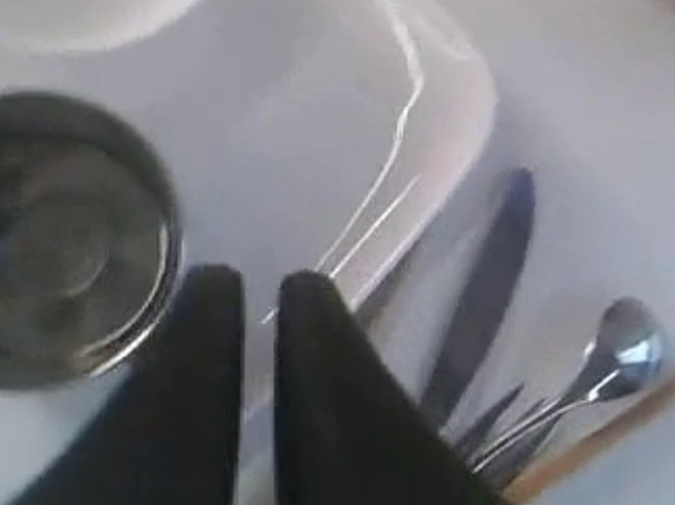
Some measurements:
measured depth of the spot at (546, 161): 40 cm
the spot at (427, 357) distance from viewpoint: 38 cm
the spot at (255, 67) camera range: 38 cm
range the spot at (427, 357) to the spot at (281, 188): 8 cm
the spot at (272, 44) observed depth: 38 cm
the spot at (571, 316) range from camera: 39 cm
